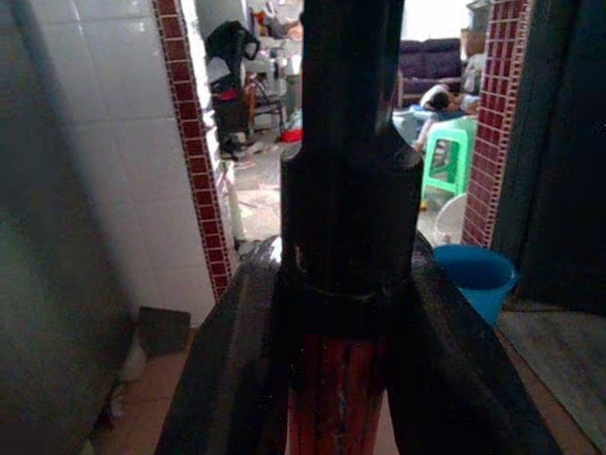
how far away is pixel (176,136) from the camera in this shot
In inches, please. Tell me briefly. The distance between the lens and pixel (176,136) is 39.8 in.
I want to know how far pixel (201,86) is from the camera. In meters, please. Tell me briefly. The distance between the lens and pixel (201,86) is 1.010 m.
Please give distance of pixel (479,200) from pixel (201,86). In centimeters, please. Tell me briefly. Going straight from pixel (479,200) to pixel (201,86) covers 94.2 cm.
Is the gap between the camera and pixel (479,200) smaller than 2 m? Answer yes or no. yes
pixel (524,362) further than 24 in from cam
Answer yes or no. yes
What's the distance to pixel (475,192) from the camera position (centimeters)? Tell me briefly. In this image, the depth of pixel (475,192) is roughly 131.3 cm.
